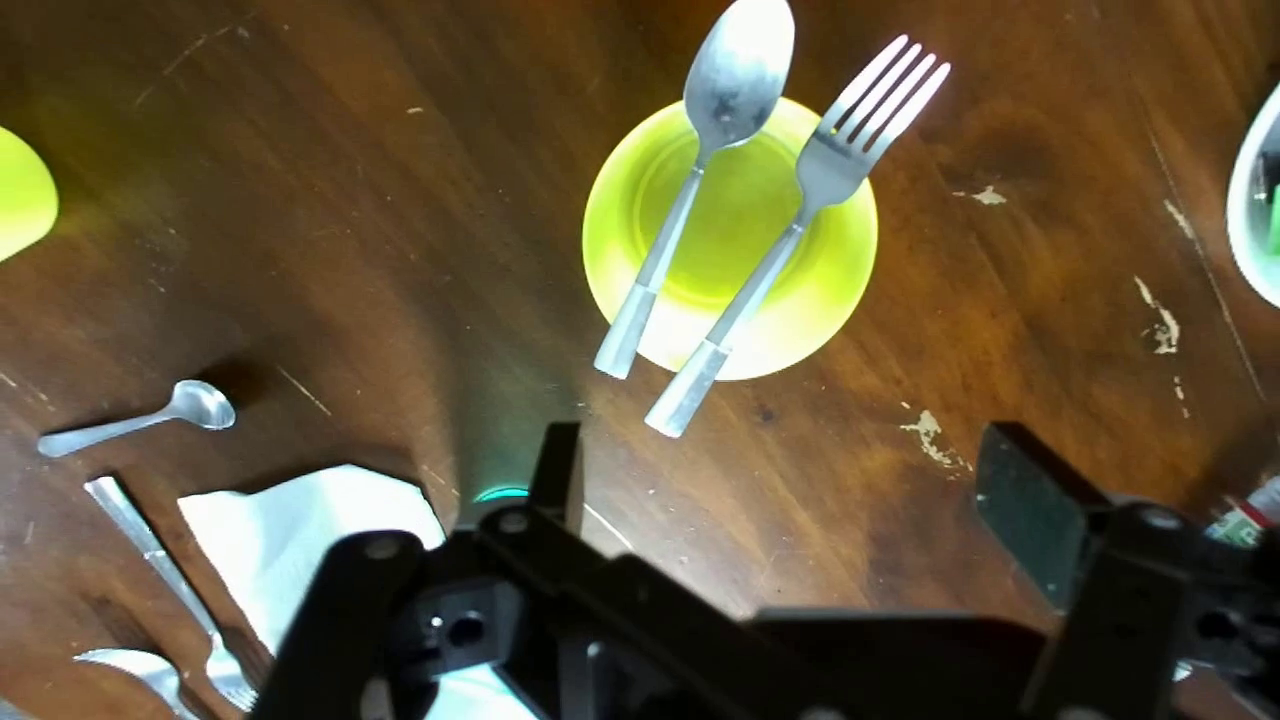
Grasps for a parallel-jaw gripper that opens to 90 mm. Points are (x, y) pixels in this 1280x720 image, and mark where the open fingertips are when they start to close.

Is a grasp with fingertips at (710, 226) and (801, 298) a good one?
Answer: Yes

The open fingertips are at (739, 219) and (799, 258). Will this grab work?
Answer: Yes

